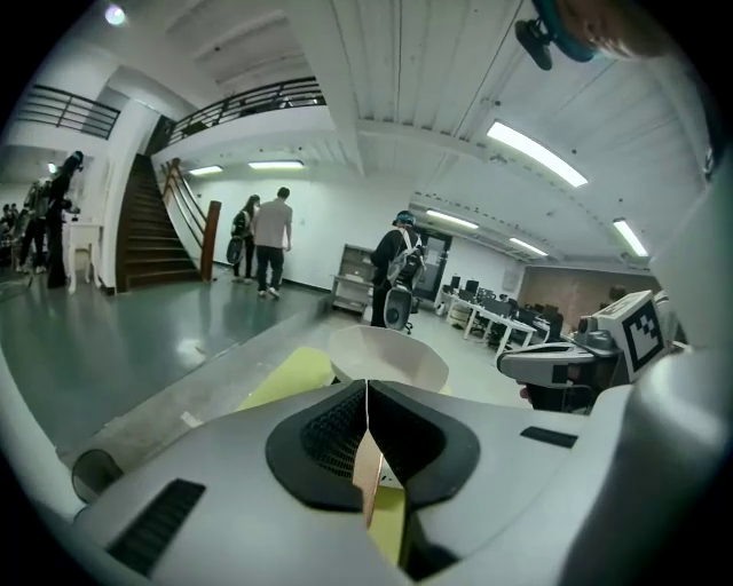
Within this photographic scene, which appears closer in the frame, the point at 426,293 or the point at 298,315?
the point at 298,315

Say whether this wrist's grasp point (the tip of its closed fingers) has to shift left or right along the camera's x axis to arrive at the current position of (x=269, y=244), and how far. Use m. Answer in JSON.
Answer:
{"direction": "left", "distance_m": 1.350}

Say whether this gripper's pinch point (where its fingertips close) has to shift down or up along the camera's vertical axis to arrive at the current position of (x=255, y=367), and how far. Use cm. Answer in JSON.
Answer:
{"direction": "down", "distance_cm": 58.6}

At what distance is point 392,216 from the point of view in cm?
313.0

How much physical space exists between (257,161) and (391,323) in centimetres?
387.0

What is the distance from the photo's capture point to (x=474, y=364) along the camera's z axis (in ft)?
7.652

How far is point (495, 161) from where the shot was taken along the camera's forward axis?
1.339 metres

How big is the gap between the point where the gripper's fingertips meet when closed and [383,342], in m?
0.456

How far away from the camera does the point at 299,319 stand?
2.114m

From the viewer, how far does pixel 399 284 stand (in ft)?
5.761

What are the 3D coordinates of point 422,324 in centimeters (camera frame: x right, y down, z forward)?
(127.5, 64.0, 368.0)

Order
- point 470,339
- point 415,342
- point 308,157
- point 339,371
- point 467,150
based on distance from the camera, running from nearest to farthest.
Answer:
1. point 339,371
2. point 415,342
3. point 467,150
4. point 308,157
5. point 470,339

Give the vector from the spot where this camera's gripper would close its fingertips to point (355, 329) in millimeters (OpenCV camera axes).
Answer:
(-35, 52, 427)

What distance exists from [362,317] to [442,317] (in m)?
2.611

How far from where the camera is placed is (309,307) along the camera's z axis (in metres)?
2.372

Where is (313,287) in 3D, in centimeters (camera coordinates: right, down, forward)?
(-104.5, -15.9, 345.7)

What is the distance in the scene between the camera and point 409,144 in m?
2.026

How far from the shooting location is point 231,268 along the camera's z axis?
11.167 ft

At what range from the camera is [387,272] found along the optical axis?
171.6 centimetres

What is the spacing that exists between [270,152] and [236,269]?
8.201ft

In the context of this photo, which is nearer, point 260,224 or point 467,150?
point 467,150

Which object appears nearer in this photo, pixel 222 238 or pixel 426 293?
pixel 222 238

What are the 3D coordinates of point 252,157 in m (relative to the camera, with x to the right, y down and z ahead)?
(-2.435, -3.026, 2.777)

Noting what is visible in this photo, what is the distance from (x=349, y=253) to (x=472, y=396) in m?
2.883

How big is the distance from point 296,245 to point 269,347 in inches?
94.71

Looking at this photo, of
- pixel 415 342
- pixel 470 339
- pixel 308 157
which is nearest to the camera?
pixel 415 342

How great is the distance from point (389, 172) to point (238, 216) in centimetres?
293.4
